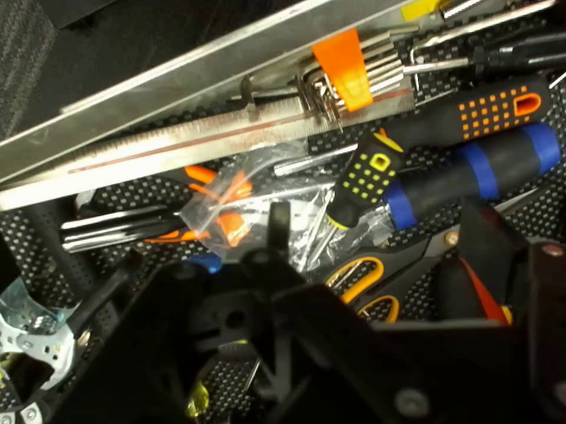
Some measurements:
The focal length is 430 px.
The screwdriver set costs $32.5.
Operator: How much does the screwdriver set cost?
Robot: The screwdriver set costs $32.5.
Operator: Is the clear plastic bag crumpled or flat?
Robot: The clear plastic bag is crumpled.
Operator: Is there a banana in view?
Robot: No, there isn't.
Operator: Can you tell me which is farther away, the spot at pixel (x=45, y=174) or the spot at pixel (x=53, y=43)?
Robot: the spot at pixel (x=53, y=43)
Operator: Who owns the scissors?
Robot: I can't tell who owns the scissors from the photo.
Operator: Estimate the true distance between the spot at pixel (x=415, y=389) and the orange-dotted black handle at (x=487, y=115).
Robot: 279 mm
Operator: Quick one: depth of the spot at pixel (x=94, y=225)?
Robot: 342 mm
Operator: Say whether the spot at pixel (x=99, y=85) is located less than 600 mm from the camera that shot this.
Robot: no
